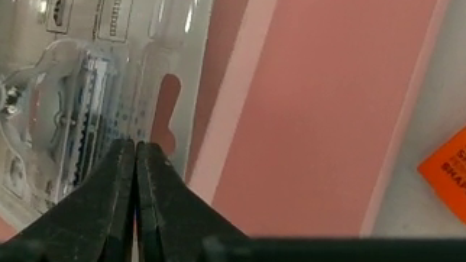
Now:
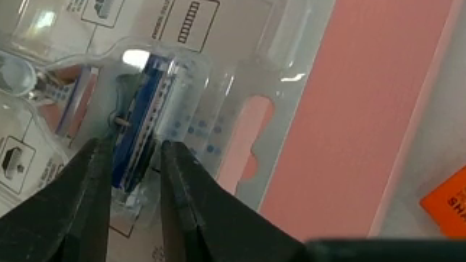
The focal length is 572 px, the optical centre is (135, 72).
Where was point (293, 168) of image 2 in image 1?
[303, 142]
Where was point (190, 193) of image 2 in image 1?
on the gripper
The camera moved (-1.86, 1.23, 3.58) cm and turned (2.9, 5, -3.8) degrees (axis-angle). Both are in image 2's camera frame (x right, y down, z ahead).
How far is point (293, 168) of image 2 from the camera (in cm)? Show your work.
Match in image 1: (303, 142)
Lens distortion: small
Without the rotation = (303, 142) rotated by (-2.9, -5, 3.8) degrees = (245, 179)
Shift in x = 245 - 293 = -48 px
Pixels from centre = 245 - 135 = 110 px
Depth = (focal length * move right - pixels from centre * move ahead) / shift = (572 * (-1.86) - 110 * 3.58) / (-48) = (-1063.92 - 393.8) / (-48) = -1457.72 / (-48) = 30.4 cm
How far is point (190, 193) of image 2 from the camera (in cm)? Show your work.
Match in image 1: it moves with the camera, so can't triangulate
Depth by eye: about 10.2 cm
